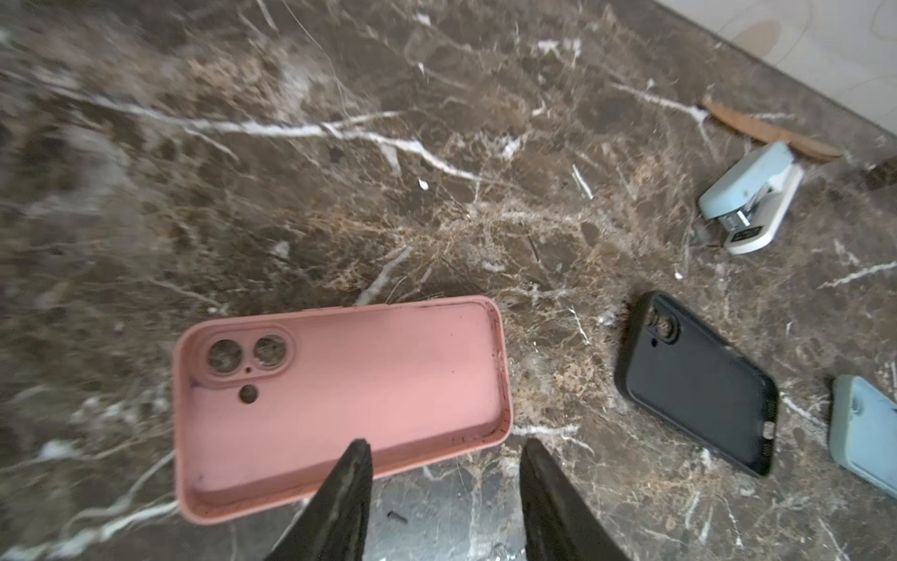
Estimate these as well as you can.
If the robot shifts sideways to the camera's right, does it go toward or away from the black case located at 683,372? toward
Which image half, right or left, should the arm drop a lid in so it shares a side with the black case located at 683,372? right
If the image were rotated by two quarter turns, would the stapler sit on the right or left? left
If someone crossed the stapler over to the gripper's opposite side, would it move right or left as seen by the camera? left
